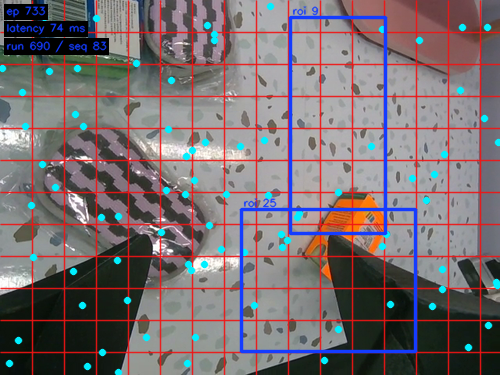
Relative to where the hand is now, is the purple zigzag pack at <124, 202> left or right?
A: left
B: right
A: left

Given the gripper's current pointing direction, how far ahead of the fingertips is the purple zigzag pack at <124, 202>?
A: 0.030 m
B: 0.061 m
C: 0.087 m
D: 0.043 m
C: 0.087 m

